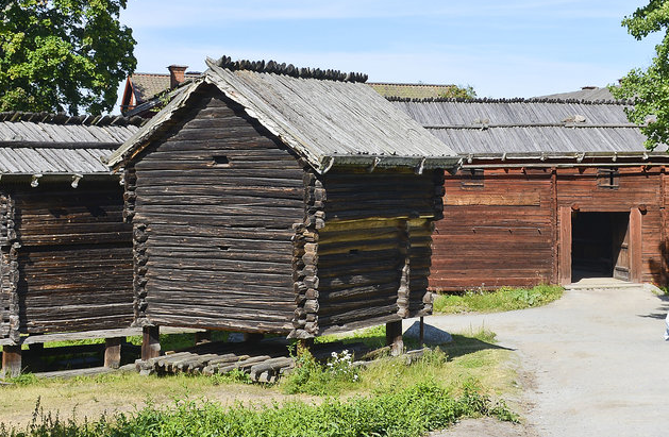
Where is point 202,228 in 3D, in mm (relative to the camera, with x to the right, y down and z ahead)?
(-2677, 189, 18987)

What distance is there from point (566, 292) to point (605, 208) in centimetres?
355

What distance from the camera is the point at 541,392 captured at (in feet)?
58.0

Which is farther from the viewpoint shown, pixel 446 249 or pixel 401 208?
pixel 446 249

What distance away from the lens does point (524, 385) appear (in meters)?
18.3

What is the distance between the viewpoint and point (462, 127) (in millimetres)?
34744

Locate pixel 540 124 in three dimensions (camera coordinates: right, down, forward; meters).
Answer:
(8.06, -3.65, 35.43)

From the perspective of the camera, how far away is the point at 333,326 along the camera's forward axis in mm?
18280

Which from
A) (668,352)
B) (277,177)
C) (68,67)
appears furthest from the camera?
(68,67)

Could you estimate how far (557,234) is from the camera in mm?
32774

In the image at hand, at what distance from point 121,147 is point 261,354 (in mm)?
5352

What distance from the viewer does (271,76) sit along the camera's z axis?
19573 millimetres

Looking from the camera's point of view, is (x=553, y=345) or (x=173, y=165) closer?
(x=173, y=165)

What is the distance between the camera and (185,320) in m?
19.2

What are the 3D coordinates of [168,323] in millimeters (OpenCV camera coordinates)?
(-3448, 2192, 19534)

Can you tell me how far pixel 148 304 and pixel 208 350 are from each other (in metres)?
2.12

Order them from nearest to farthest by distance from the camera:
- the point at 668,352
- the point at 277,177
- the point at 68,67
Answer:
the point at 277,177
the point at 668,352
the point at 68,67

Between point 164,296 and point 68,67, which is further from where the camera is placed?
point 68,67

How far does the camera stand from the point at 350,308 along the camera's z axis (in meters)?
18.8

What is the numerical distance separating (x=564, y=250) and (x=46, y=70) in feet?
62.9

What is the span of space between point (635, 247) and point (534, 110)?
7.84m

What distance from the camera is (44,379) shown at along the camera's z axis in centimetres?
2016

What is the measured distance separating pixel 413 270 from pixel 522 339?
16.4 ft
